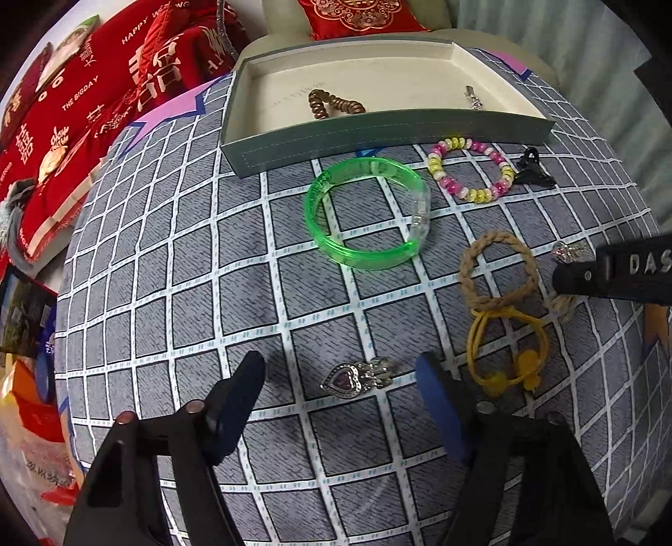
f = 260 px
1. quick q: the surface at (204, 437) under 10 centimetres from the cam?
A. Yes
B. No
A
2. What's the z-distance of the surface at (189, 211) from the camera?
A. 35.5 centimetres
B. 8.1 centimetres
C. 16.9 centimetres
C
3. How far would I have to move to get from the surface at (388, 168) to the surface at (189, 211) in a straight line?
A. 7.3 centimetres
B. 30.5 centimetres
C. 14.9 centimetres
C
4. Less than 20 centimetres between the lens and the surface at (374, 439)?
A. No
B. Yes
B
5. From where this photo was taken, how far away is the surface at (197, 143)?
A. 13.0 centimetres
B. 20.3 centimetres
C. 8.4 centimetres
B
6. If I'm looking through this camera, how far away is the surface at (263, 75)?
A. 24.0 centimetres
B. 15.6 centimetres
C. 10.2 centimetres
A
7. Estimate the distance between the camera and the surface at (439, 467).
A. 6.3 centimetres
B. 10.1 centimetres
B
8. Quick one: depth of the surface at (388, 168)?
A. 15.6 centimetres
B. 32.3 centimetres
A
